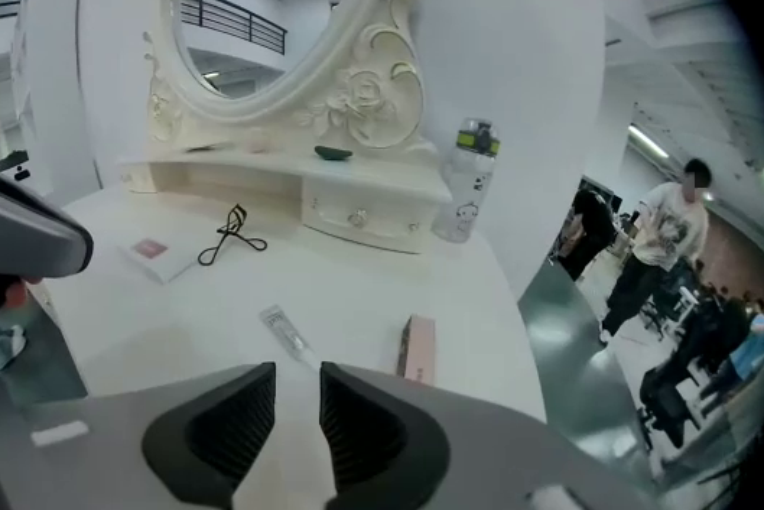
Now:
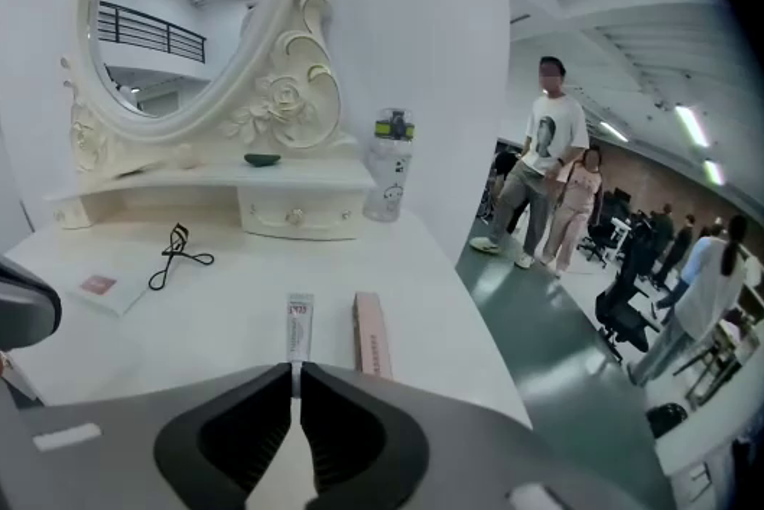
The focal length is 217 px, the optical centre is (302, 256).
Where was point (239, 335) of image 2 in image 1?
[277, 331]
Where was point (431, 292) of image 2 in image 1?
[490, 330]
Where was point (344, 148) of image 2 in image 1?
[421, 154]
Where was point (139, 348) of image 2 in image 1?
[174, 320]
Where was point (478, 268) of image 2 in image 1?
[538, 310]
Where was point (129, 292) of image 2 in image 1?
[177, 262]
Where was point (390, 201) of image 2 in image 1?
[463, 220]
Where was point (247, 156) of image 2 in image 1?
[318, 148]
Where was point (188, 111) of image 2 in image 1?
[264, 96]
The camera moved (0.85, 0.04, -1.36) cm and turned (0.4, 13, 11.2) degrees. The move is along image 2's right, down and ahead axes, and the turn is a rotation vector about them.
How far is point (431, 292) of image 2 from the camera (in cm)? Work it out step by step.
Same point in image 1: (490, 330)
Lens distortion: too large to triangulate
Depth ≈ 21.4 cm
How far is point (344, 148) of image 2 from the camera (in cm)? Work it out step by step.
Same point in image 1: (421, 154)
Lens distortion: too large to triangulate
Depth ≈ 33.0 cm
